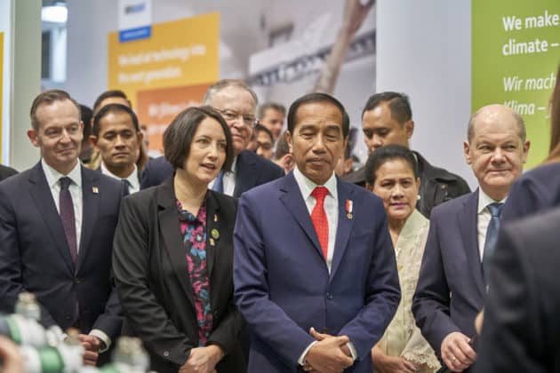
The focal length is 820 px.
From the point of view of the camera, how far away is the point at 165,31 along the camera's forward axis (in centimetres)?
845

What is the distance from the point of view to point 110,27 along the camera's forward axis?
8.92m

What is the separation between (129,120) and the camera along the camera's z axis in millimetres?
4914

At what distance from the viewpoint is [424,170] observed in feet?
14.9

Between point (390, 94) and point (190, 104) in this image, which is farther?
point (190, 104)

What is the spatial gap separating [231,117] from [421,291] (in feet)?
4.73

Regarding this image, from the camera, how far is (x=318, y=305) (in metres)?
3.04

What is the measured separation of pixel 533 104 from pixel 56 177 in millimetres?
2706

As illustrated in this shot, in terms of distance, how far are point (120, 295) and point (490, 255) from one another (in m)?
1.47

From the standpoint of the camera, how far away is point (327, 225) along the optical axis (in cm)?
318

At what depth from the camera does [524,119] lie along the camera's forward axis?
15.5 ft

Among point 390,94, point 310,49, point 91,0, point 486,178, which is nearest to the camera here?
point 486,178

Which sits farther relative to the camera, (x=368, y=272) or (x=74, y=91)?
(x=74, y=91)

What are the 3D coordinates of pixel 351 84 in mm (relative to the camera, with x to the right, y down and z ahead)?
(596, -848, 6812)

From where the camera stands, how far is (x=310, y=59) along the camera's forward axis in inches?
282

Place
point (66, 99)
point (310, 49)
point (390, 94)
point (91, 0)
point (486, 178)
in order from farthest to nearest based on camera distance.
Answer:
1. point (91, 0)
2. point (310, 49)
3. point (390, 94)
4. point (66, 99)
5. point (486, 178)

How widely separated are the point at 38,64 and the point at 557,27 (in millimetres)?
3543

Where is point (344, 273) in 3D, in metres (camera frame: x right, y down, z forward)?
(0.24, 0.33, 3.08)

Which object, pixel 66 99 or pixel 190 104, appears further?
pixel 190 104

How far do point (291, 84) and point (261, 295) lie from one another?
14.9 feet

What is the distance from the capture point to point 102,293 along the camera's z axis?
3639 mm

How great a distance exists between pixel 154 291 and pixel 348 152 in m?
2.54

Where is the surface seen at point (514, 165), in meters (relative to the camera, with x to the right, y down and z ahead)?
(0.91, -0.08, 3.16)
